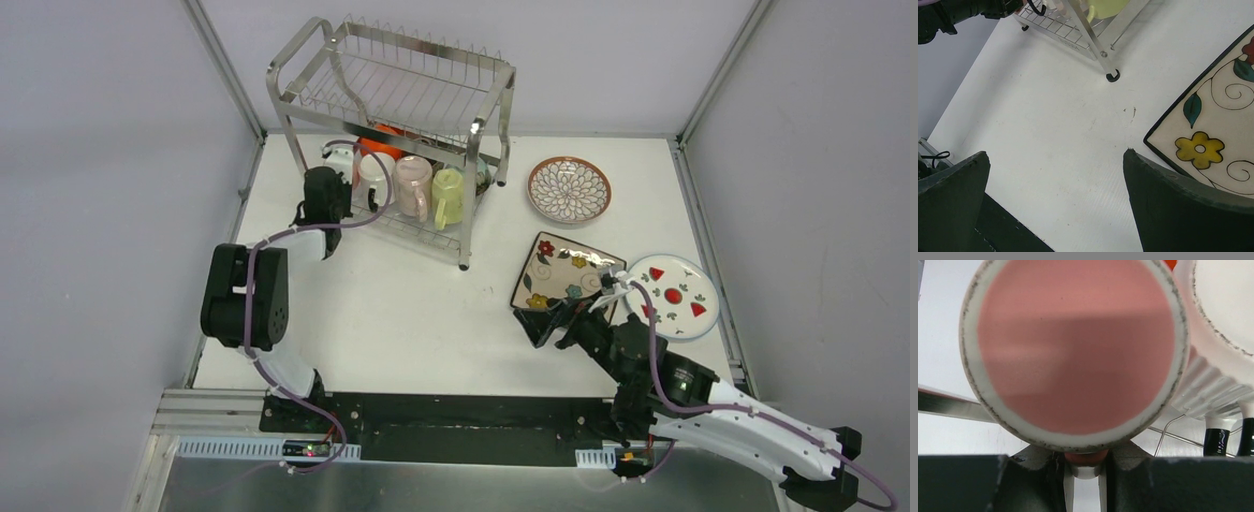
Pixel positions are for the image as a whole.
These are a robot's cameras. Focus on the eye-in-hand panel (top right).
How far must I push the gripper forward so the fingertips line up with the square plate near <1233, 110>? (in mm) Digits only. 98
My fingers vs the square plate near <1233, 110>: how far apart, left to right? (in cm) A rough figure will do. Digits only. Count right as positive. 20
